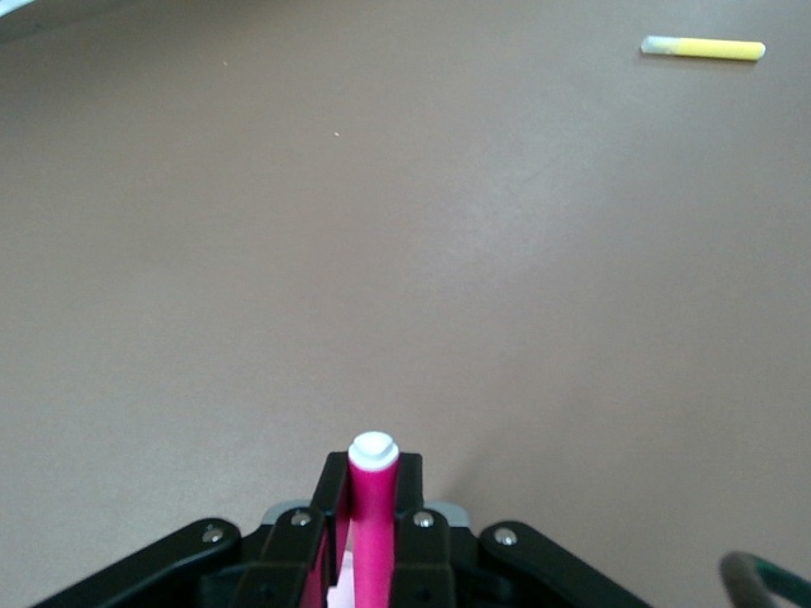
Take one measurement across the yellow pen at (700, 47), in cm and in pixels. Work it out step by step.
Actual size ≈ 13.3 cm
Edges: (641, 44), (764, 52)
Apparent size = √((764 − 641)² + (52 − 44)²) = 123 px
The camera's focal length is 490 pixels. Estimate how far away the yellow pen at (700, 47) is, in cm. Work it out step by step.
Depth = focal length × actual size / apparent size = 490 × 13.3 / 123 = 53.0 cm
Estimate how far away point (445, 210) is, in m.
0.401
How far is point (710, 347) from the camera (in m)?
0.367
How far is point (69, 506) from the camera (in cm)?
28.5
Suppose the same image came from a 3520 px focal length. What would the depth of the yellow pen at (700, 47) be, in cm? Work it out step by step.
Depth = focal length × actual size / apparent size = 3520 × 13.3 / 123 = 380.6 cm
